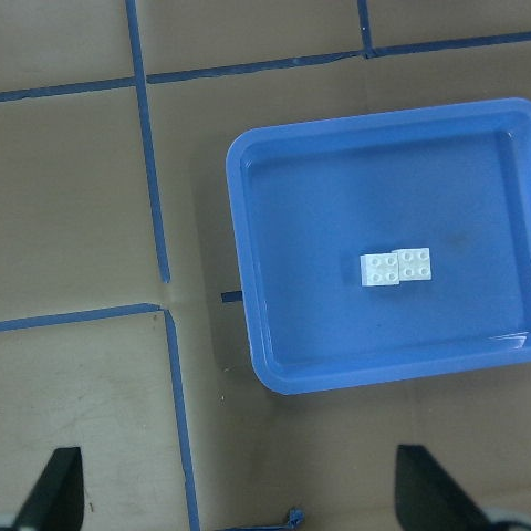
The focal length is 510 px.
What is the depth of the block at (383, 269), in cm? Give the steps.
Actual size ≈ 3.7 cm
Edge pixels: (362, 271), (398, 268)
Size in the image = √((398 - 362)² + (271 - 268)²) = 36 px
Depth = focal length · actual size / size in the image = 510 · 3.7 / 36 = 52.4 cm
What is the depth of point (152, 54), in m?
0.55
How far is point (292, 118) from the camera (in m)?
0.54
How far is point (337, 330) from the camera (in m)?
0.53
